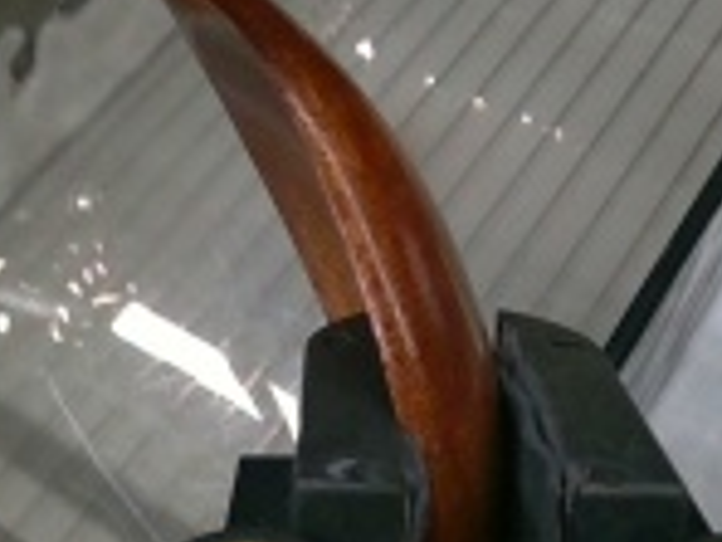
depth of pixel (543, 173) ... 24 cm
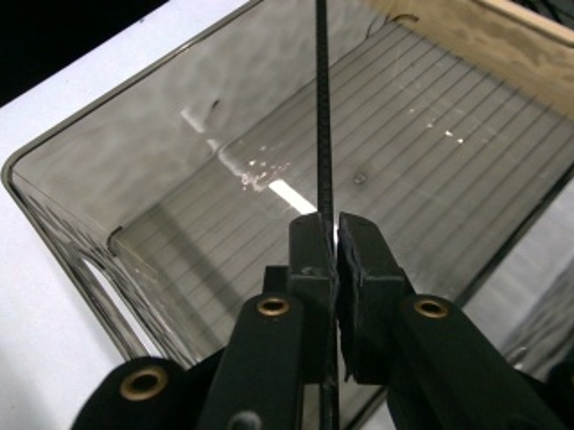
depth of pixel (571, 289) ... 18 cm
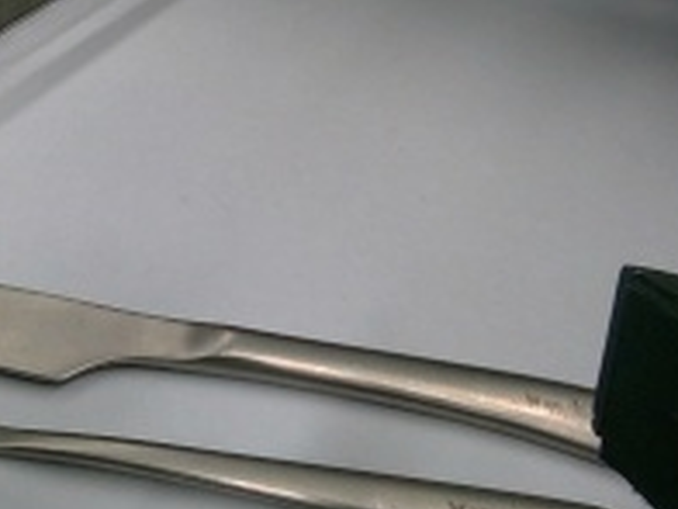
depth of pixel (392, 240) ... 21 cm
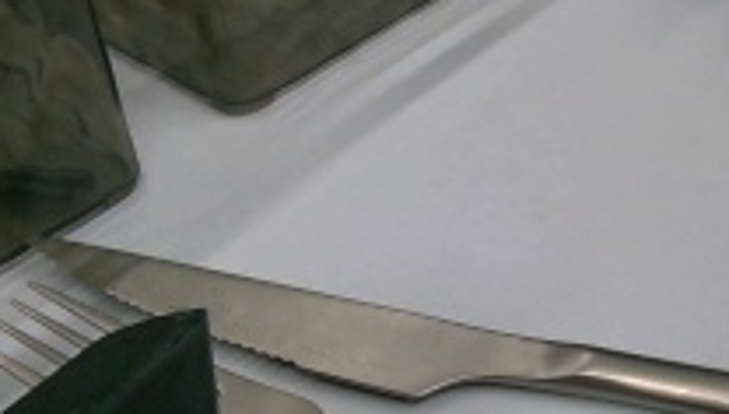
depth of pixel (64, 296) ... 18 cm
